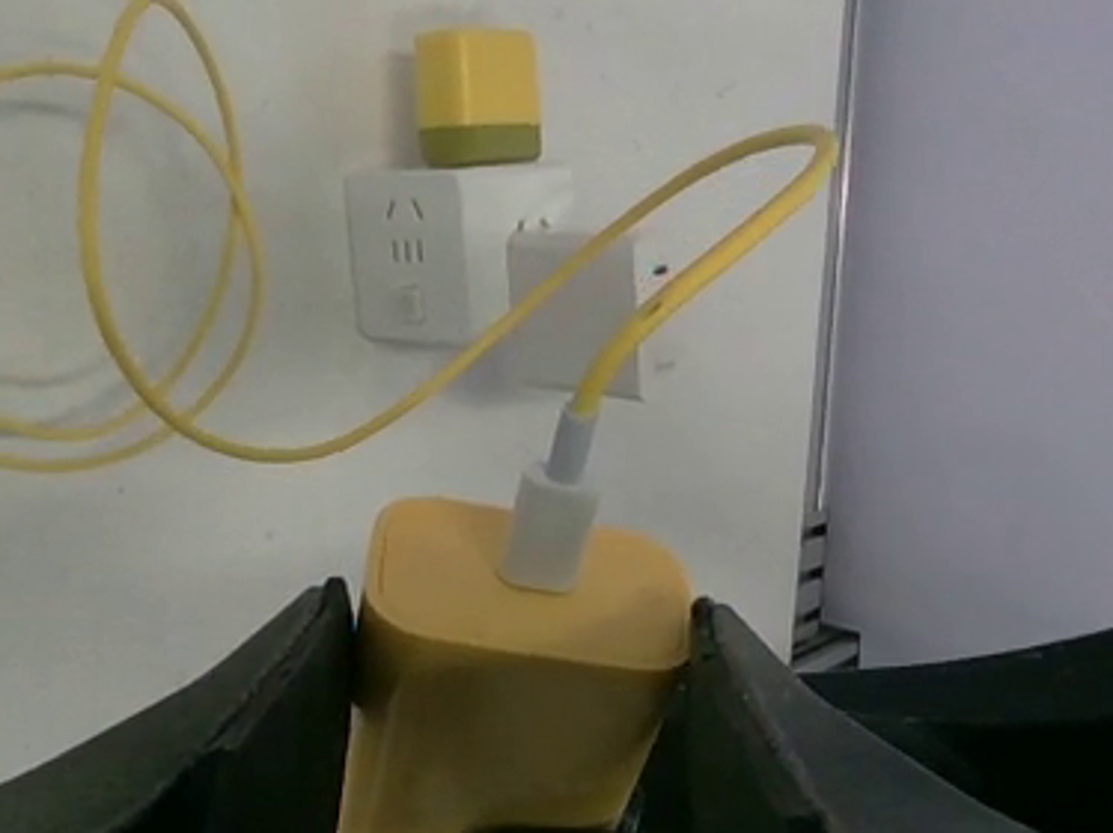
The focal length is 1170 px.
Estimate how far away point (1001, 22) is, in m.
0.702
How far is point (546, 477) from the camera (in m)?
0.143
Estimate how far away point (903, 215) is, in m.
0.757
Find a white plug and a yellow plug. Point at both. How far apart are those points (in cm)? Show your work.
White plug: at (430, 230), depth ≈ 39.8 cm
Yellow plug: at (513, 700), depth ≈ 14.6 cm
Difference in the image plane ≈ 12.1 cm
Depth difference = 39.8 - 14.6 = 25.2 cm
Total distance = √(difference in the image plane² + depth difference²) = √(12.1² + 25.2²) = 28.0 cm
